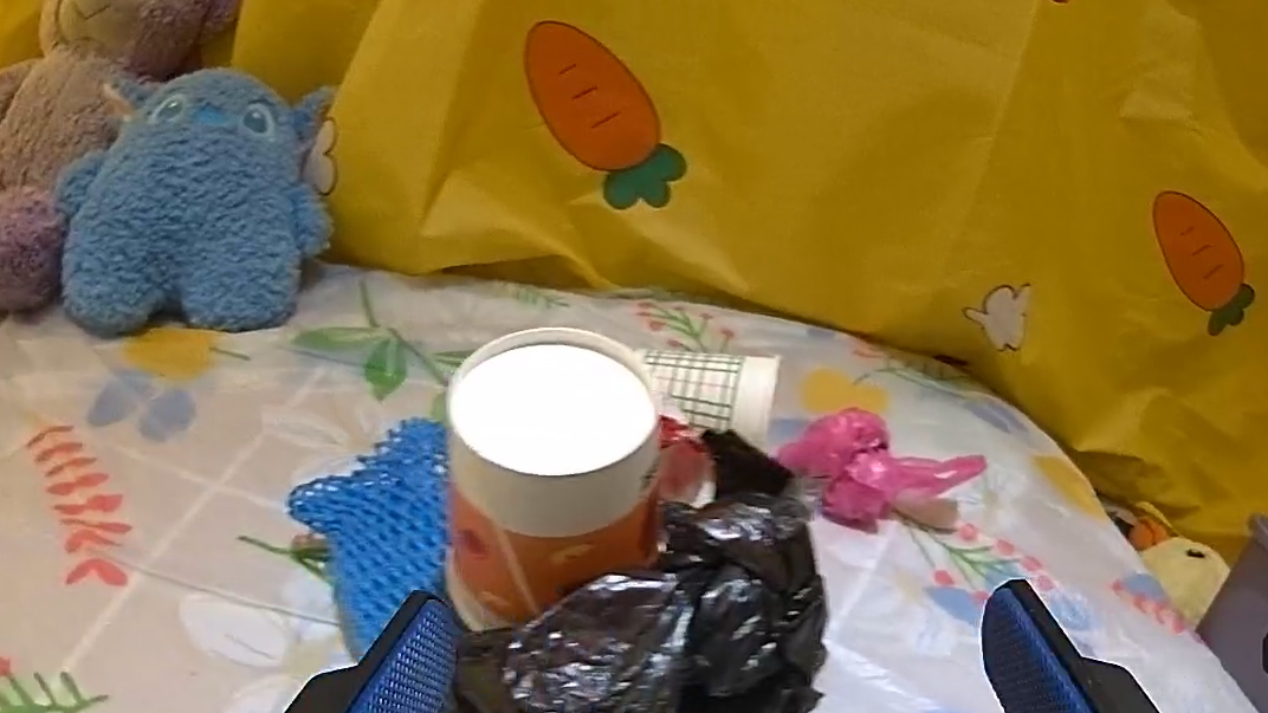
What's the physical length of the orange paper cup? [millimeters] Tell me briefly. Tip to tip, the orange paper cup measures about 74 millimeters.
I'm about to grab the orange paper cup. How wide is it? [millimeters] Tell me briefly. The real width of the orange paper cup is roughly 51 millimeters.
